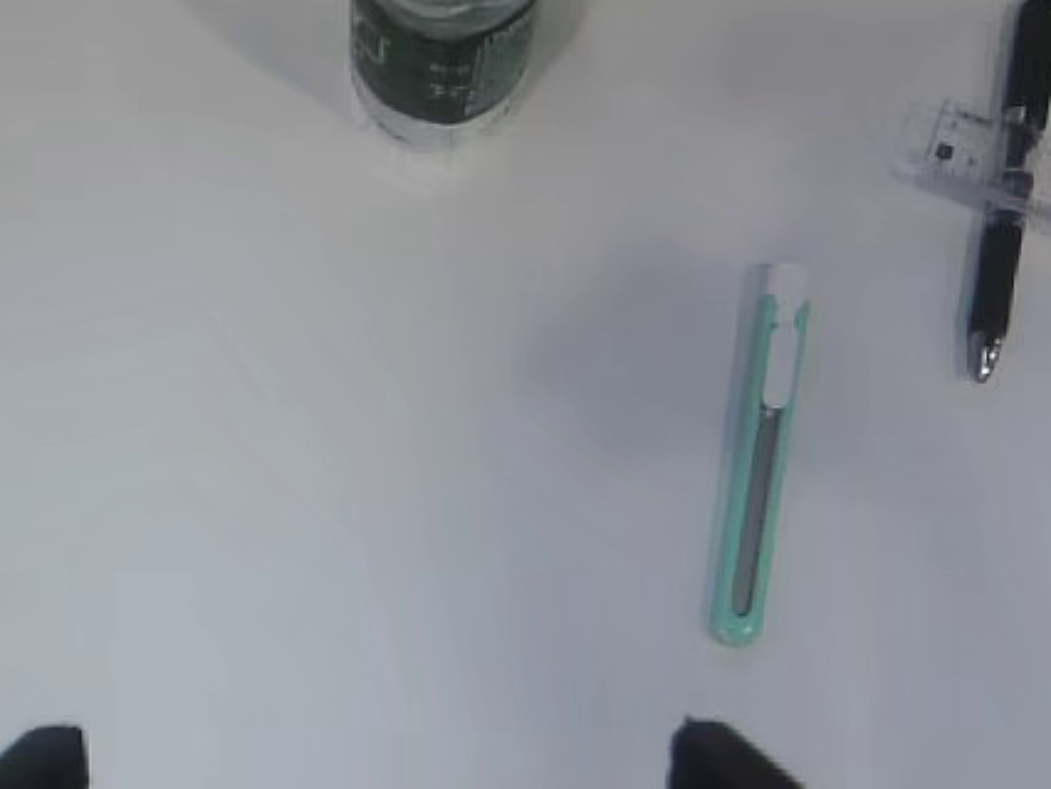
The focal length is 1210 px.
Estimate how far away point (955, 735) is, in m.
0.39
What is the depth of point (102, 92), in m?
0.43
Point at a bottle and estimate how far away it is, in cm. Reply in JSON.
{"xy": [441, 6], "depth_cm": 33.7}
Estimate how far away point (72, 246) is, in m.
0.42
